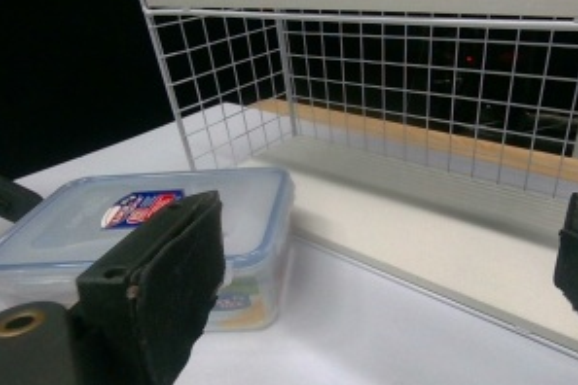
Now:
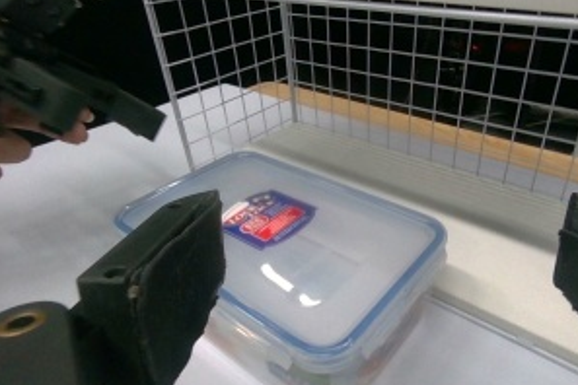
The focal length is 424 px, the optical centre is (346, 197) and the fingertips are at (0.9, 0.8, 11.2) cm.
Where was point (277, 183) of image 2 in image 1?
[276, 191]
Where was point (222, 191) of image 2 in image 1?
[222, 194]
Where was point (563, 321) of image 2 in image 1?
[560, 311]
